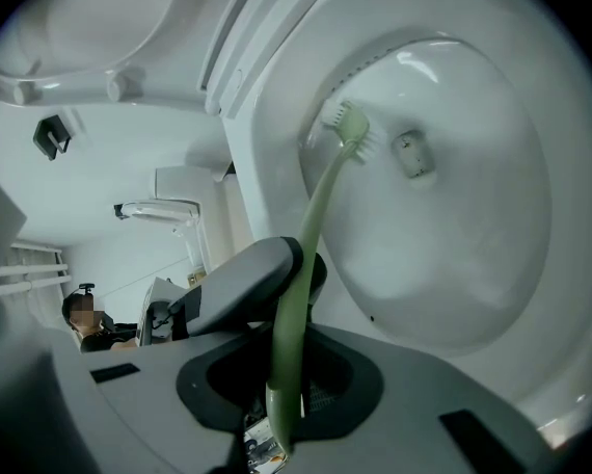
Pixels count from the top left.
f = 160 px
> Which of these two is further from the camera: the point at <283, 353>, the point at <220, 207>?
the point at <220, 207>
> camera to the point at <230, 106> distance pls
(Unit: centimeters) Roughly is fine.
19 centimetres
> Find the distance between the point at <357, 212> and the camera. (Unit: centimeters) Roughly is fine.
27 centimetres
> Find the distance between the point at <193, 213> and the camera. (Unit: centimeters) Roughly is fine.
81 centimetres
